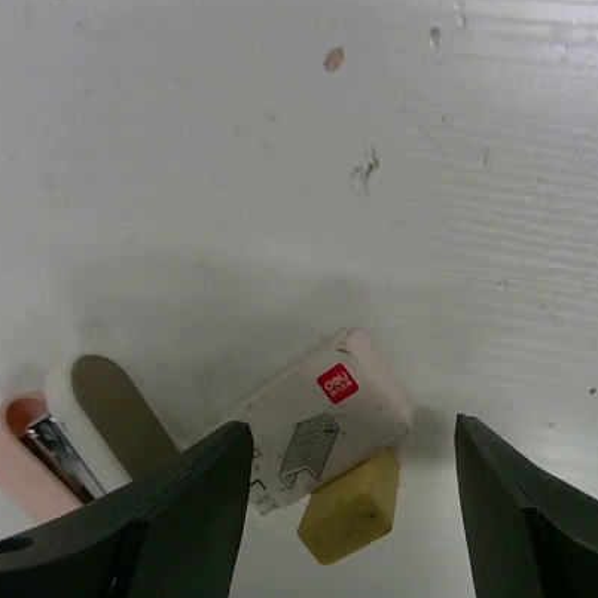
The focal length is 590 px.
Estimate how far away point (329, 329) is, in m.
0.16
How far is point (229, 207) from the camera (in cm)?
15.3
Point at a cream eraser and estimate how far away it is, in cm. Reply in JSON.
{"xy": [335, 406], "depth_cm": 15.5}
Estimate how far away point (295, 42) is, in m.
0.14
